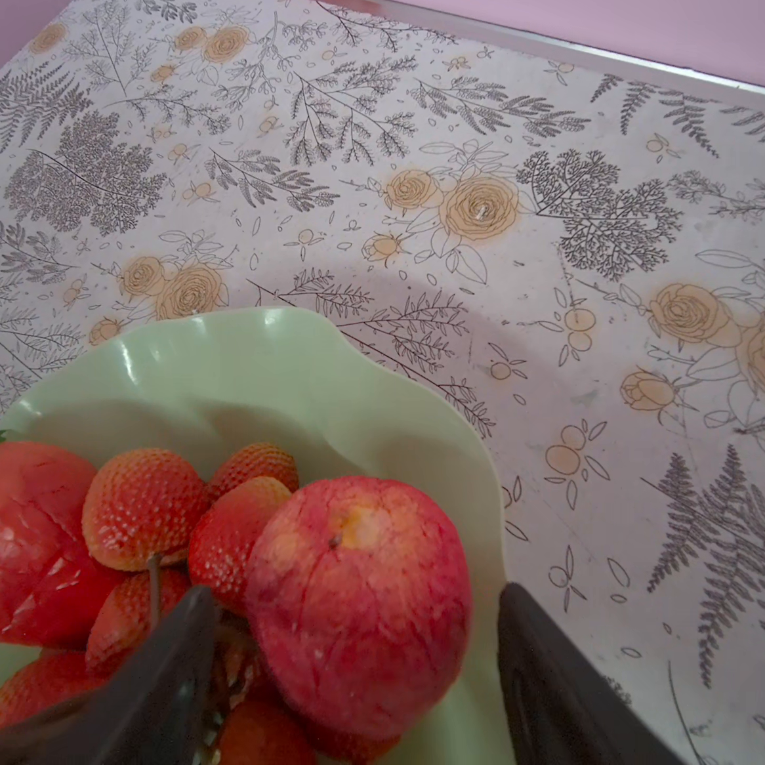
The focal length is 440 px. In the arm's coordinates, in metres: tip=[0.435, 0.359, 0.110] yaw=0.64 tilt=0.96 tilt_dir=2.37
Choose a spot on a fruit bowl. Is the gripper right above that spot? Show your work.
Fruit bowl: pixel (211, 383)
Spot straight below the gripper: (354, 609)
Gap right in the image ≈ -0.067 m
Gap up in the image ≈ 0.075 m
Image right, in the arm's axes = (cos(yaw), sin(yaw)) = (cos(0.64), sin(0.64)) = (0.802, 0.597)
Image up, in the arm's axes = (-sin(yaw), cos(yaw)) = (-0.597, 0.802)
Move = gap right × image right + gap up × image up = -0.067 × (0.802, 0.597) + 0.075 × (-0.597, 0.802) = (-0.099, 0.020) m
New position = tip + move = (0.435, 0.359) + (-0.099, 0.020) = (0.336, 0.379) m
Distance to move = √((-0.099)² + 0.020²) = 0.101 m
Lined up (within 0.02 m)? 0.101 ≥ 0.02, so no
